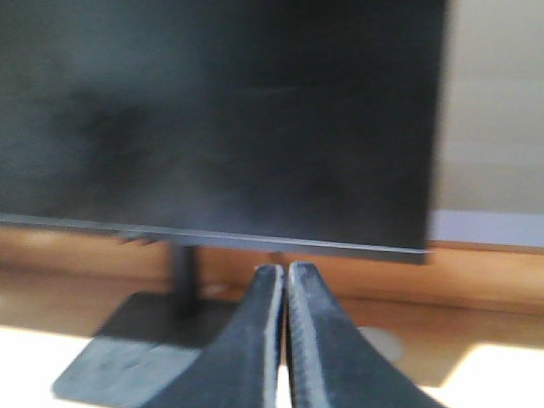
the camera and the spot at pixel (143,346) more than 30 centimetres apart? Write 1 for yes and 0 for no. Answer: 1
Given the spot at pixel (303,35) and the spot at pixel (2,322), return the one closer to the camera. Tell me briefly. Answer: The spot at pixel (303,35) is closer.
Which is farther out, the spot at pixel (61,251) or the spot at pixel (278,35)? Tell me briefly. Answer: The spot at pixel (61,251), I'd say.
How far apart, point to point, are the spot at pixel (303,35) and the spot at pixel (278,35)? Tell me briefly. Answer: About 2.1 centimetres.
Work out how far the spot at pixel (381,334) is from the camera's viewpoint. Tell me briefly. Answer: About 59.1 centimetres from the camera.
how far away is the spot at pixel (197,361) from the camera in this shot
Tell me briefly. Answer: Roughly 7.4 centimetres from the viewpoint.
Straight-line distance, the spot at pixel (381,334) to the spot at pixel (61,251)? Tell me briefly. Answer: Roughly 45.8 centimetres.
